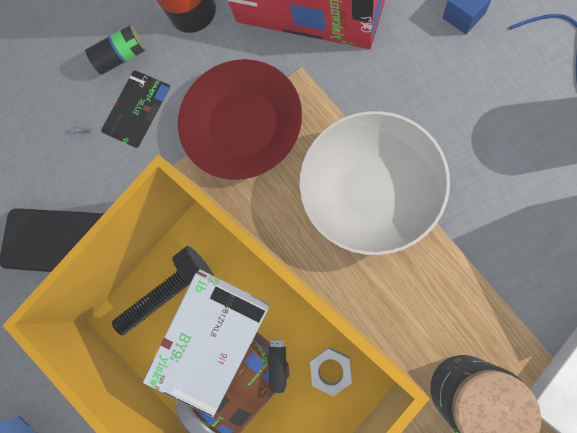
Determine whether the battery near (115,50) is positioned farther from the camera than the point at (76,293). Answer yes or no.
Answer:
yes
Determine whether the plug near (277,366) is positioned farther from the camera than the bowl near (374,182). Answer yes or no.
Answer:
no
Determine whether the box near (205,343) is positioned farther from the camera than the point at (319,287). Answer yes or no.
Answer:
no
